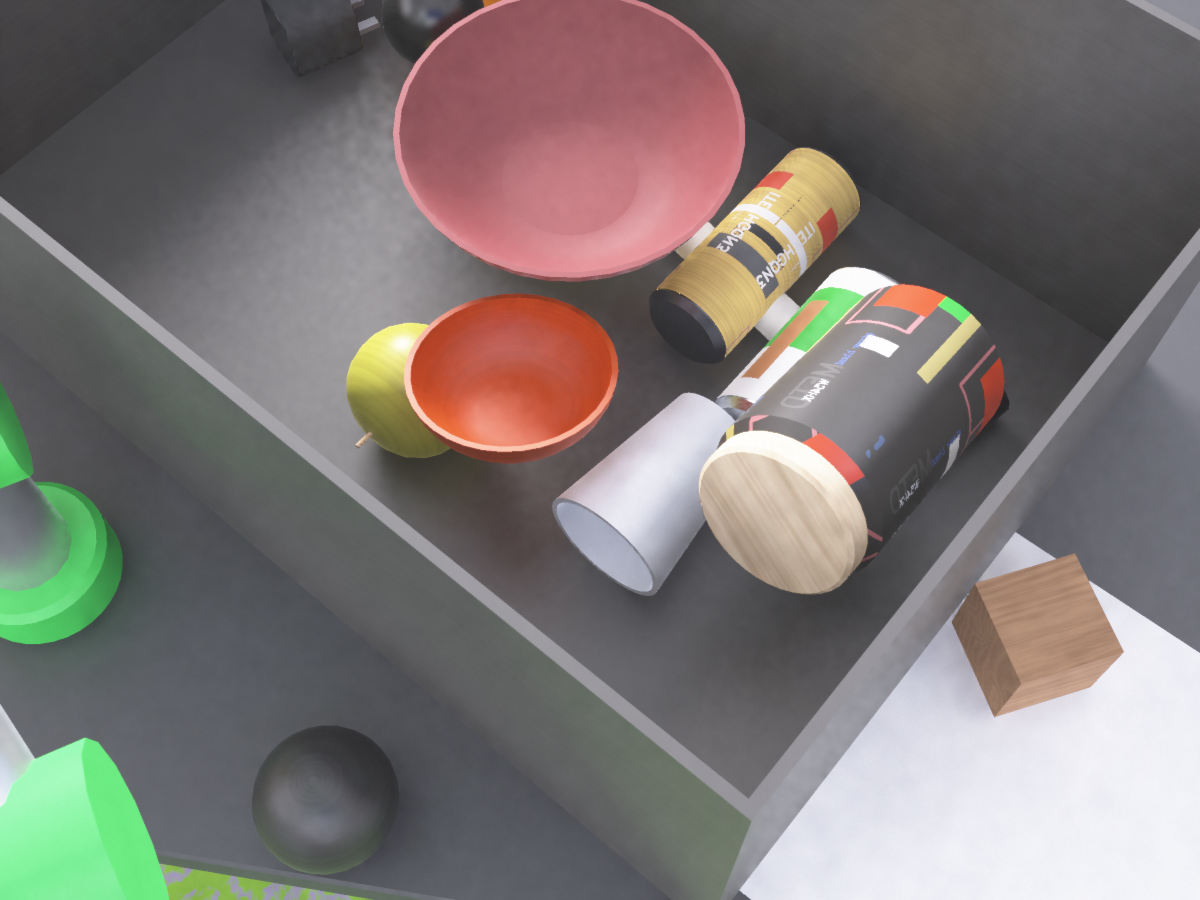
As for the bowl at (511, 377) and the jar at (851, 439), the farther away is the bowl.
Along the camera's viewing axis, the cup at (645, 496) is twenty-seven inches out.
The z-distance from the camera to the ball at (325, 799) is twenty-five inches.
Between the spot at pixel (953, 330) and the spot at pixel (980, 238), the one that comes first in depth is the spot at pixel (953, 330).
